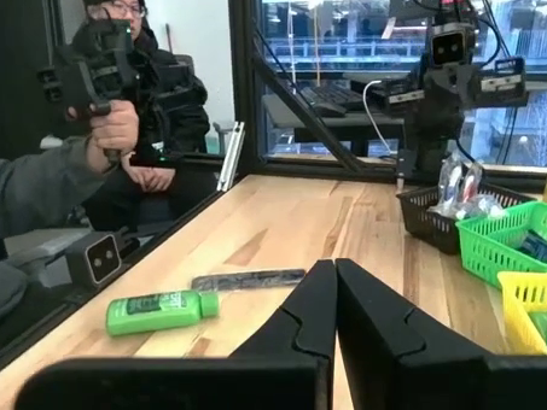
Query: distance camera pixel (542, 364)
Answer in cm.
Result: approximately 3 centimetres
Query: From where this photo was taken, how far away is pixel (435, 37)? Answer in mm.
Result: approximately 509 millimetres
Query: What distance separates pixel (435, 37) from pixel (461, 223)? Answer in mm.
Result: approximately 256 millimetres
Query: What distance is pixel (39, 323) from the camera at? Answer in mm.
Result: approximately 398 millimetres
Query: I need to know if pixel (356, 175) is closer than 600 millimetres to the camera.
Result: no
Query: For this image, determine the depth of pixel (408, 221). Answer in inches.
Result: approximately 21 inches
